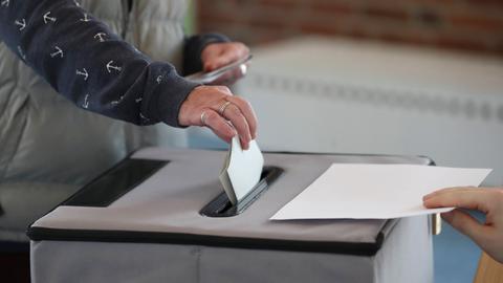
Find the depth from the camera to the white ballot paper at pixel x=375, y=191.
Approximately 6.1 feet.

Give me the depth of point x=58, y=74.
Approximately 6.4 feet.

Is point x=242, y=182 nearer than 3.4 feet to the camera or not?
No.

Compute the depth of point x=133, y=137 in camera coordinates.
Approximately 7.2 feet.

